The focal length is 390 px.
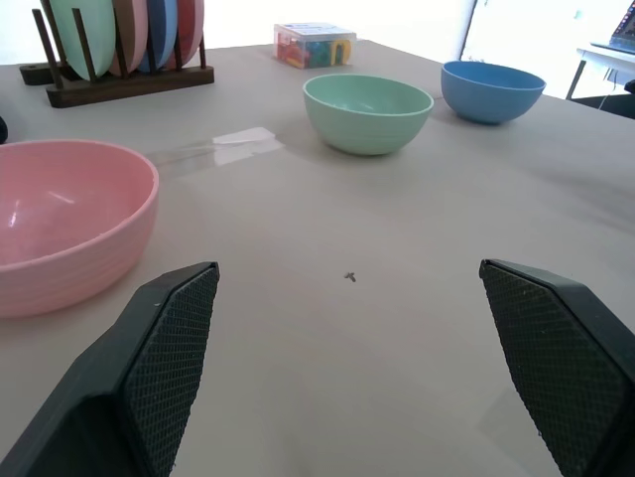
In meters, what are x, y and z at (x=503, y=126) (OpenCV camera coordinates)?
(0.252, -0.154, 0.524)

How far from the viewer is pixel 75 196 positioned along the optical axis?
277mm

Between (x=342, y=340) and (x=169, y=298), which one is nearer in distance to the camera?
(x=169, y=298)

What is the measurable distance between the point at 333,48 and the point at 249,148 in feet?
1.339

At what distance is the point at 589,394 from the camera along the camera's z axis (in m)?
0.063

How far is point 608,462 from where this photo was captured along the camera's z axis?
6.0cm

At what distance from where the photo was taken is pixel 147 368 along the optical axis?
0.206ft

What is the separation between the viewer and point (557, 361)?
7.2 centimetres

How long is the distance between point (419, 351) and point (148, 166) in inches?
7.81

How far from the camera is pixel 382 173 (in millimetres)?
378

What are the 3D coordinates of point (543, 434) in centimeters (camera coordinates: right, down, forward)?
(4.5, 3.8, 7.6)

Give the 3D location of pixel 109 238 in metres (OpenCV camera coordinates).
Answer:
(-0.101, -0.001, 0.189)

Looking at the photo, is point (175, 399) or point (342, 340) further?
point (342, 340)

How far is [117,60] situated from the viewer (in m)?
0.501

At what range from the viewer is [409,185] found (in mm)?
363

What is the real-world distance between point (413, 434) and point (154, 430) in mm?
139

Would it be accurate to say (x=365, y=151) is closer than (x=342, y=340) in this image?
No

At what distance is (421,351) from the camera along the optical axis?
0.210 m

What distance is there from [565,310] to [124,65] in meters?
0.575

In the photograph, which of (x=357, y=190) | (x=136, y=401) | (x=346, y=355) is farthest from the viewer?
(x=357, y=190)

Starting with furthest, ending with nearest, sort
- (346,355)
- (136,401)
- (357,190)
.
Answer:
(357,190) → (346,355) → (136,401)

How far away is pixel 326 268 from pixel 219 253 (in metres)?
0.073
